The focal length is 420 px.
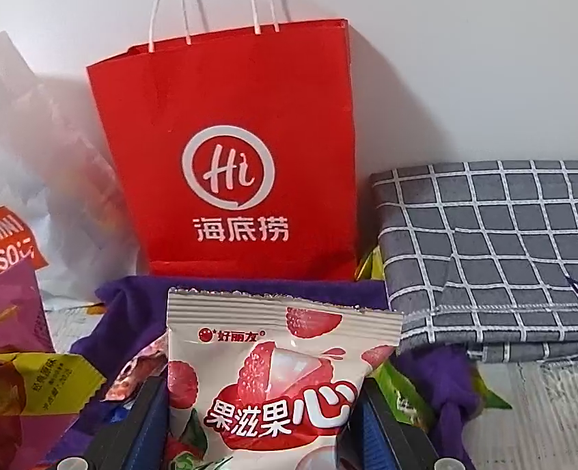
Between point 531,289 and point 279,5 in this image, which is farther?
point 279,5

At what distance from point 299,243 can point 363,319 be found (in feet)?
0.951

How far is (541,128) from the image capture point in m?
0.430

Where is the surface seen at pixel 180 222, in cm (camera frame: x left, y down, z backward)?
(10.8, -1.4, -41.2)

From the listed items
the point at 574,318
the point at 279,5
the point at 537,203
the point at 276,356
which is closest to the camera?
the point at 276,356

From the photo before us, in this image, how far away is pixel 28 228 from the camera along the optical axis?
390 mm

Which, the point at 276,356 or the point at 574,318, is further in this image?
the point at 574,318

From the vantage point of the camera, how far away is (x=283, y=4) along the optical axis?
38.9cm

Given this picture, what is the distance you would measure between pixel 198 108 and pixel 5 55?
220mm

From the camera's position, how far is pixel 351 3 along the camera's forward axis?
38.4 cm

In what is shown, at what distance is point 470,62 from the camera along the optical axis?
0.404 meters

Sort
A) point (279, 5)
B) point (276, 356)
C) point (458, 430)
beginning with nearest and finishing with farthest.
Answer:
point (276, 356), point (458, 430), point (279, 5)

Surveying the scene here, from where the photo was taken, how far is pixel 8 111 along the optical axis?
12.97 inches

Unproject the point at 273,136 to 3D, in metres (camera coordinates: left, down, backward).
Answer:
(0.012, -0.084, -0.351)

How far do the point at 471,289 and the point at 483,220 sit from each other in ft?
0.352

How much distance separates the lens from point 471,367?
33.9cm

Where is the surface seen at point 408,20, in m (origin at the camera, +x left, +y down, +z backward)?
(-0.125, -0.225, -0.388)

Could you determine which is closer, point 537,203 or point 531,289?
point 531,289

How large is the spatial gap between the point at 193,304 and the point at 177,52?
0.905ft

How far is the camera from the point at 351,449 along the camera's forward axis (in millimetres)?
96

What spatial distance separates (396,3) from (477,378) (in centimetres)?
36.9

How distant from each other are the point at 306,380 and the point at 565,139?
495 mm

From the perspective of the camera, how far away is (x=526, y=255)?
0.385 meters
